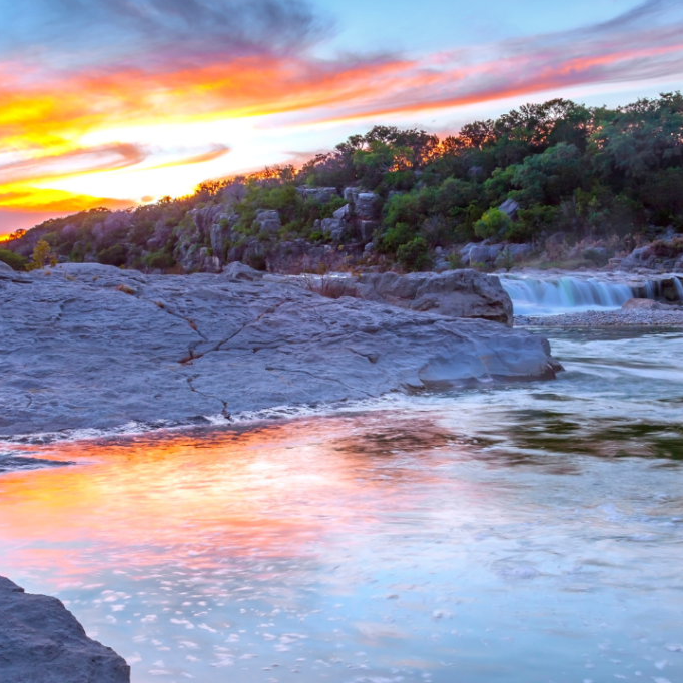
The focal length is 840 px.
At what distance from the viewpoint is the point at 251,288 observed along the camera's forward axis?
9211mm

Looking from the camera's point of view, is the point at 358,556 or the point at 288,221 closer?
the point at 358,556

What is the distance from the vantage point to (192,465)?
15.9 feet

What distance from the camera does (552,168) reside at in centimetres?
5198

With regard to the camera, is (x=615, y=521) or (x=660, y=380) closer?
(x=615, y=521)

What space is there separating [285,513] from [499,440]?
2.16 metres

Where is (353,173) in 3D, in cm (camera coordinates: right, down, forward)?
(98, -1357, 6818)

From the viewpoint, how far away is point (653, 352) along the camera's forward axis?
511 inches

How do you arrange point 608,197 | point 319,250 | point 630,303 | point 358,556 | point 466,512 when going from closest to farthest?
1. point 358,556
2. point 466,512
3. point 630,303
4. point 608,197
5. point 319,250

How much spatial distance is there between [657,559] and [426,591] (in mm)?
927

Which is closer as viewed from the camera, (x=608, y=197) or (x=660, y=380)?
(x=660, y=380)

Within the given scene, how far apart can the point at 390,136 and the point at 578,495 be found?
69.0 metres

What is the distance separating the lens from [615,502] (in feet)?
12.9

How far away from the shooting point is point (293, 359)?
25.4 feet

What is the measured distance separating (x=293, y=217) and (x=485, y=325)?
56780mm

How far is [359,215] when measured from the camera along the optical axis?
198 feet

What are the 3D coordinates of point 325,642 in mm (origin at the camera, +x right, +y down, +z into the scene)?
(-44, 879, 2446)

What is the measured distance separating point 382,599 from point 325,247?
57516mm

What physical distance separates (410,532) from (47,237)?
83.7m

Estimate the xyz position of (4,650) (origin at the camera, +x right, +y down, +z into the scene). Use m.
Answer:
(-0.72, 0.67, 1.85)

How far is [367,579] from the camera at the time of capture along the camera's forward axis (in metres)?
2.96

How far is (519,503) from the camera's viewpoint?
3.94 meters

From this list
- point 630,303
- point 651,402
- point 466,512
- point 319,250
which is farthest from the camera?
point 319,250
